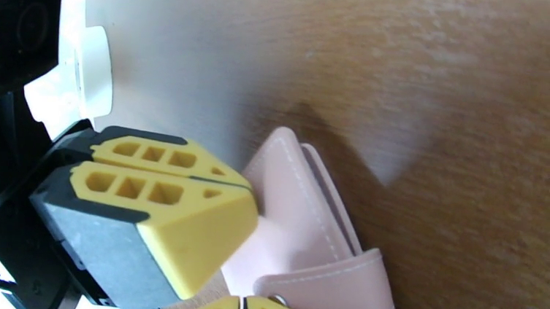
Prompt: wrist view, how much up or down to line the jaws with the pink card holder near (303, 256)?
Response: That's 1.3 centimetres up, gripper frame.

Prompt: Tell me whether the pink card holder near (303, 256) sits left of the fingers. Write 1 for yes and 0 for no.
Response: 0

